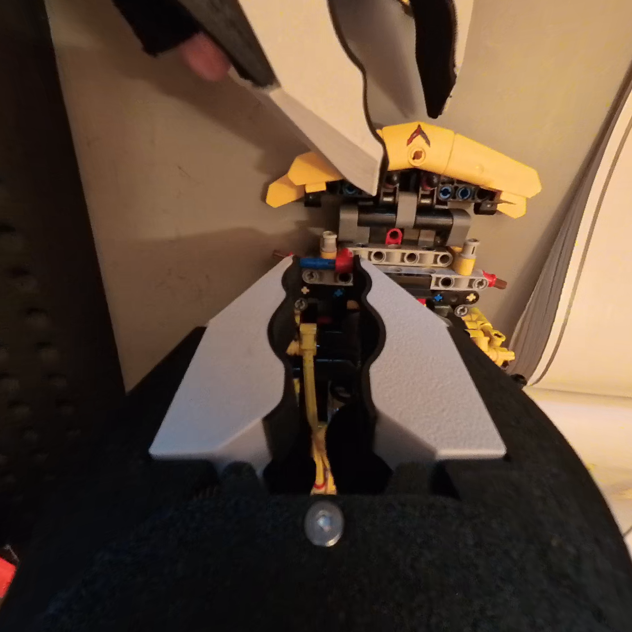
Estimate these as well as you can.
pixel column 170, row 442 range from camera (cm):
7
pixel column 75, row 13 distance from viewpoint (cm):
12
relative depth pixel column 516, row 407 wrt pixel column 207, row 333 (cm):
-2
